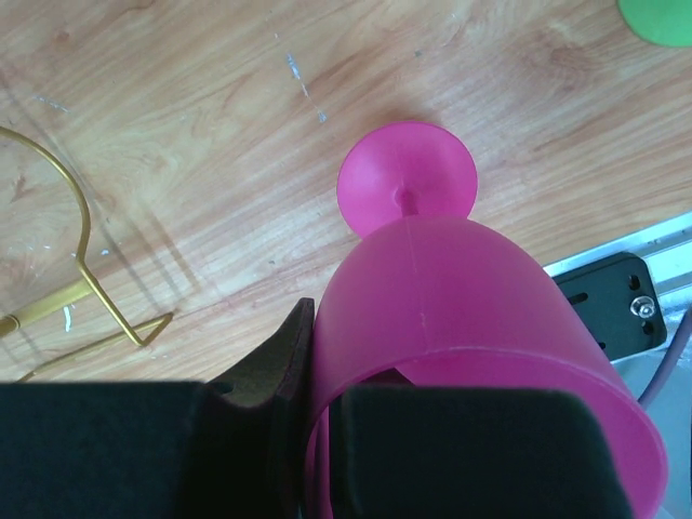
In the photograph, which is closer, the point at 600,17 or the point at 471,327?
the point at 471,327

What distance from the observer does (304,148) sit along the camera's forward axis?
0.262m

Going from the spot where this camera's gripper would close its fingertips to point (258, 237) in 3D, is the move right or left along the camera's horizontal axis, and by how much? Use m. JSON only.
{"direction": "left", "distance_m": 0.051}

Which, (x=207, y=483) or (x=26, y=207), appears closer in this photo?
(x=207, y=483)

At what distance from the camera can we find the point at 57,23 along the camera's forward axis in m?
0.250

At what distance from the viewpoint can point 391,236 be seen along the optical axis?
12.5 cm

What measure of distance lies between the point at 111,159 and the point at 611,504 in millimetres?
315

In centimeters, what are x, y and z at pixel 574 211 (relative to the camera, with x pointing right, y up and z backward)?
(14.2, 2.8, -25.6)

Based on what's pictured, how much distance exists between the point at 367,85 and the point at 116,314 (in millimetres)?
212

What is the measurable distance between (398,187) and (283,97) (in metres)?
0.094

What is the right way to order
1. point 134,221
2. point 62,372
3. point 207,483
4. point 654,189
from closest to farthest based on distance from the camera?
point 207,483, point 654,189, point 134,221, point 62,372

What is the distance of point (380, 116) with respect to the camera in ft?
0.818

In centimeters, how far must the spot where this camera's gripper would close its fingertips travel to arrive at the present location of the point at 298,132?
14.7

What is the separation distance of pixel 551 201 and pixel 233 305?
0.745 feet

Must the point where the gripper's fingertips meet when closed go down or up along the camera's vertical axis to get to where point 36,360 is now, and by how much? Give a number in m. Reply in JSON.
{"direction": "down", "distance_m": 0.069}

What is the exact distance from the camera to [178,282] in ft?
1.013

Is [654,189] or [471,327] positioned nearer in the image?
[471,327]

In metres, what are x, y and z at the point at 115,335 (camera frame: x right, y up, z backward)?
(-0.180, -0.063, -0.331)

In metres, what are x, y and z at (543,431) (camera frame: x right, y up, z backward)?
(0.015, -0.013, -0.031)

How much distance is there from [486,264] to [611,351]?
239 mm

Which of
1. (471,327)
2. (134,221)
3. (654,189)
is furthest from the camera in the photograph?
(134,221)

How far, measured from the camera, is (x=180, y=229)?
29.2 centimetres

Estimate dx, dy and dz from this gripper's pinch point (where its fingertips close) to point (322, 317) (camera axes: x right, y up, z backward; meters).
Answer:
(0.001, 0.003, 0.037)

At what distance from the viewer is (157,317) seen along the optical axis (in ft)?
1.059

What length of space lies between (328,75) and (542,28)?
0.388 ft

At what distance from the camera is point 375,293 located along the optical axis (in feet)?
0.335

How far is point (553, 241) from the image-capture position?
0.265 m
